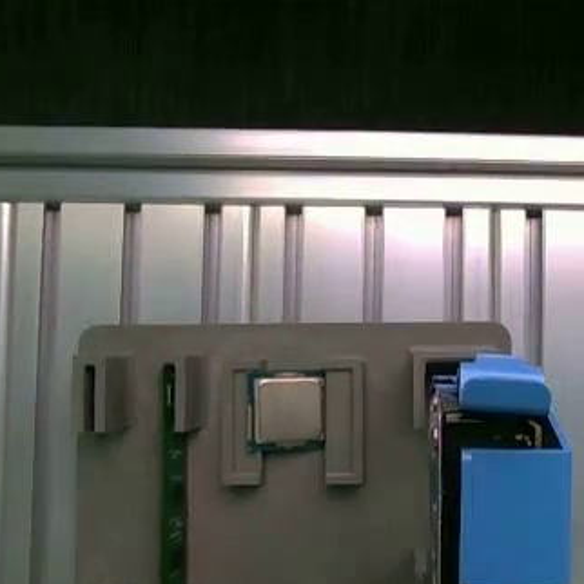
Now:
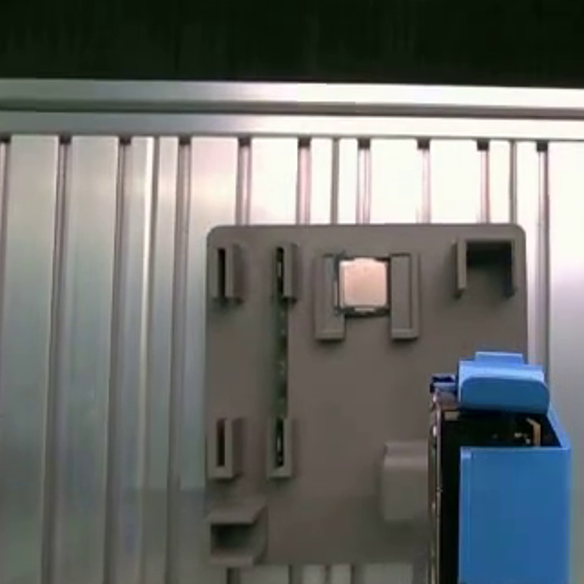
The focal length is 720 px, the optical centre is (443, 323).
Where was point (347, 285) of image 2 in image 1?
[266, 411]
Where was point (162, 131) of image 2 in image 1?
[22, 194]
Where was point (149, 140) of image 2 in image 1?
[4, 206]
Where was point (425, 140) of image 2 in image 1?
[376, 206]
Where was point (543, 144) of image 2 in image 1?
[535, 210]
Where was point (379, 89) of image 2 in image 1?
[316, 138]
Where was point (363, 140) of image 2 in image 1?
[293, 207]
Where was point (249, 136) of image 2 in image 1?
[139, 202]
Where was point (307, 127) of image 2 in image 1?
[217, 190]
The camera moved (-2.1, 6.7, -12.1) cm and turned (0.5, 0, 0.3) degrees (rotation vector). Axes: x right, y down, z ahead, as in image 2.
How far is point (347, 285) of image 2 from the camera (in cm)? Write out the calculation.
In image 1: (266, 411)
Lens distortion: small
With the camera's turn undone = (266, 411) rotated by (-0.5, 0, -0.3) degrees = (266, 418)
Disparity in y = 418 - 285 = 133 px
Pixels from centre = 418 - 323 = 95 px
Depth = (focal length × move down - pixels from centre × move ahead) / disparity = (720 × 6.7 - 95 × (-12.1)) / 133 = (4824 - (-1149.5)) / 133 = 5973.5 / 133 = 44.9 cm
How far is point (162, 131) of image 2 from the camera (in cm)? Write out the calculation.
In image 1: (22, 194)
Lens distortion: small
With the camera's turn undone = (22, 194) rotated by (-0.5, 0, -0.3) degrees = (22, 203)
Disparity in x = 22 - 162 = -140 px
Pixels from centre = 22 - 443 = -421 px
Depth = (focal length × move right - pixels from centre × move ahead) / disparity = (720 × (-2.1) - (-421) × (-12.1)) / (-140) = (-1512 - 5094.1) / (-140) = -6606.1 / (-140) = 47.2 cm
